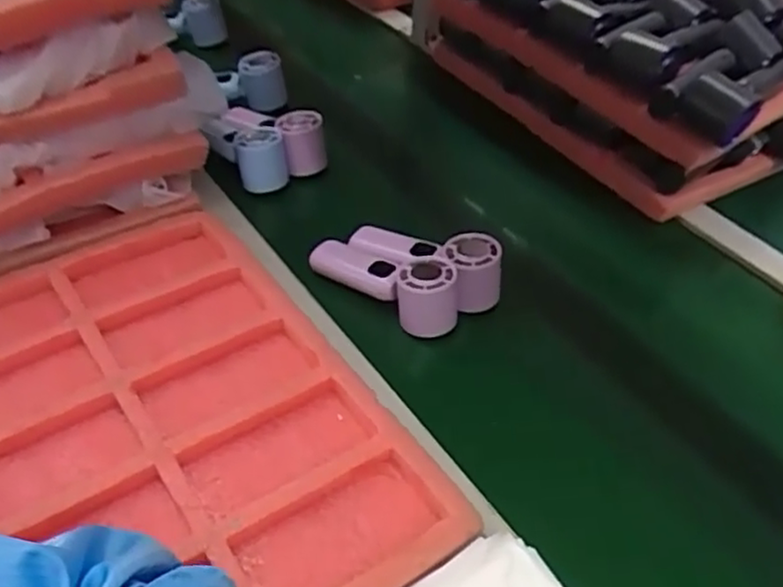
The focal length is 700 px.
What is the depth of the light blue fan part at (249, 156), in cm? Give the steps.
Edges: (216, 119), (275, 191)
Actual size ≈ 10.5 cm
Size in pixels = √((275 - 216)² + (191 - 119)²) = 93 px
Distance = focal length · actual size / size in pixels = 700 · 10.5 / 93 = 79.0 cm
